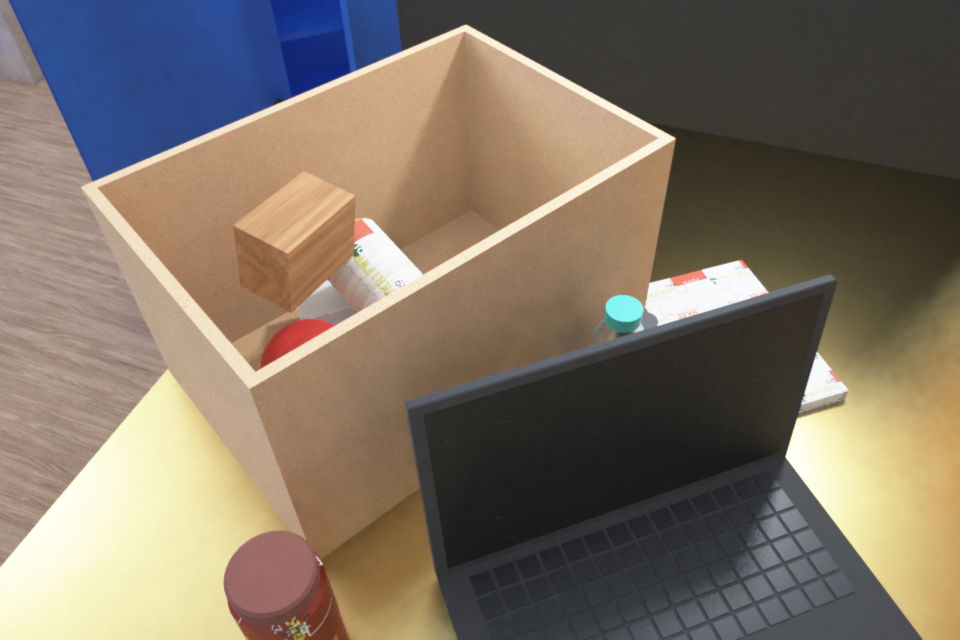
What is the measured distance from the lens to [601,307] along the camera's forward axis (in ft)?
2.324

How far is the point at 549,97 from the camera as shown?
0.712m

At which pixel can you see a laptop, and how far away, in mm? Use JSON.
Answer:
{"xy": [645, 490], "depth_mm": 627}

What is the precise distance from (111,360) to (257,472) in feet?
4.928

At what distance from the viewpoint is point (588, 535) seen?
24.55 inches

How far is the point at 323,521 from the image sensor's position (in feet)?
1.972

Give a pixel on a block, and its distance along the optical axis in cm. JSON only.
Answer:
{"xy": [295, 240], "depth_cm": 59.5}

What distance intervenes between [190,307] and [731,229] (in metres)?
0.605

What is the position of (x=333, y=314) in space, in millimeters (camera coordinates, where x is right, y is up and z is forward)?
(-131, 5, 715)

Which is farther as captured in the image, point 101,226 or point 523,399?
point 101,226

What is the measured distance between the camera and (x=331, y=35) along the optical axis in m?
1.880

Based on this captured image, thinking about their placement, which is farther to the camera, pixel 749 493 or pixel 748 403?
pixel 749 493

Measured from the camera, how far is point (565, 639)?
56.9 centimetres

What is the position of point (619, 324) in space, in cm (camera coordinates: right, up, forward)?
(11.2, -0.4, 64.2)

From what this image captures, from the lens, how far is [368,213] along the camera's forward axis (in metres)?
0.811

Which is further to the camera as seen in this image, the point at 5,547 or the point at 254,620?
the point at 5,547

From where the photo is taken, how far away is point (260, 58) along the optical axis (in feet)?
5.064

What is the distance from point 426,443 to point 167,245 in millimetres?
319

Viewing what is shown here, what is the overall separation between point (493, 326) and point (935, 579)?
386 mm
